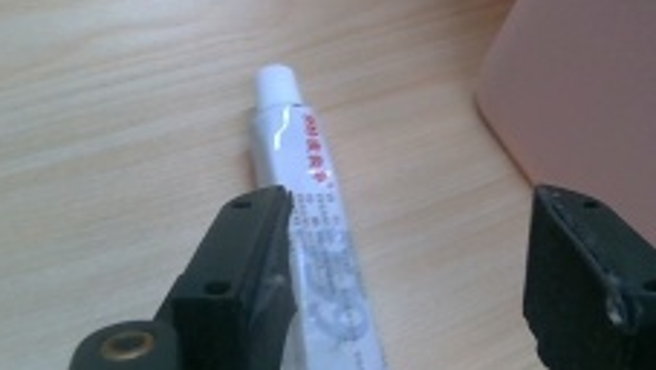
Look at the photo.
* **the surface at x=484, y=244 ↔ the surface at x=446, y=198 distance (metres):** 0.020
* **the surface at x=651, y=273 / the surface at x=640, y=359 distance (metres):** 0.010
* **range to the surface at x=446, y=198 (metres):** 0.208
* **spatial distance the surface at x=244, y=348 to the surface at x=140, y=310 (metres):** 0.101
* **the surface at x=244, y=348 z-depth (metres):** 0.074
